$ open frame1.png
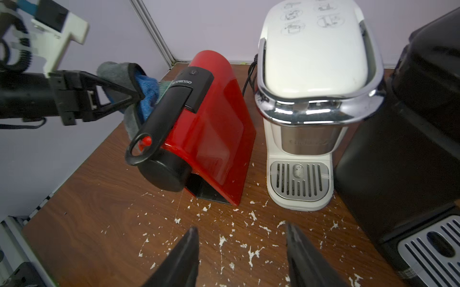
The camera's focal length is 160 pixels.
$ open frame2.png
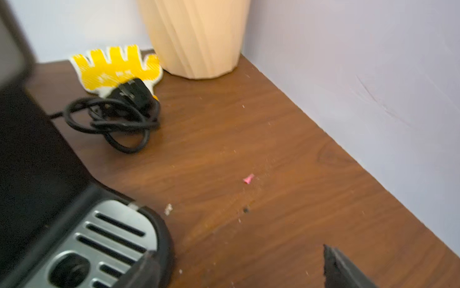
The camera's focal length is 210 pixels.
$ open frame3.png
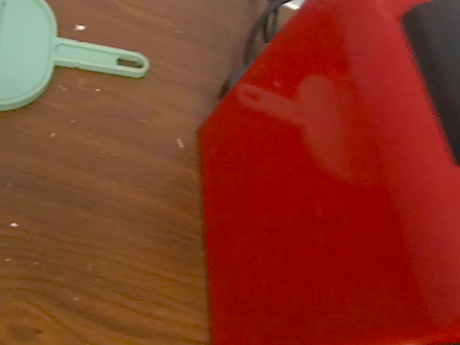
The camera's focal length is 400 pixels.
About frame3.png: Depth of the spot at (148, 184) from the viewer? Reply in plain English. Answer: It's about 314 mm away.
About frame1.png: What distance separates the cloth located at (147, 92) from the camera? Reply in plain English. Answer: The depth is 300 mm.
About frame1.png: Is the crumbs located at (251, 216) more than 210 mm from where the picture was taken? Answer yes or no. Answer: Yes
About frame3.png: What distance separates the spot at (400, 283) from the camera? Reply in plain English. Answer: I'd estimate 166 mm.
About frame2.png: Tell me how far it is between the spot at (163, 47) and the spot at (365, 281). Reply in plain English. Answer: 354 mm
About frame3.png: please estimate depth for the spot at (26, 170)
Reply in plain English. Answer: Its depth is about 274 mm.
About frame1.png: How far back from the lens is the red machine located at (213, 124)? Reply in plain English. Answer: It's about 240 mm away.
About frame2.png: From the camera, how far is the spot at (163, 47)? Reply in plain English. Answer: About 332 mm.
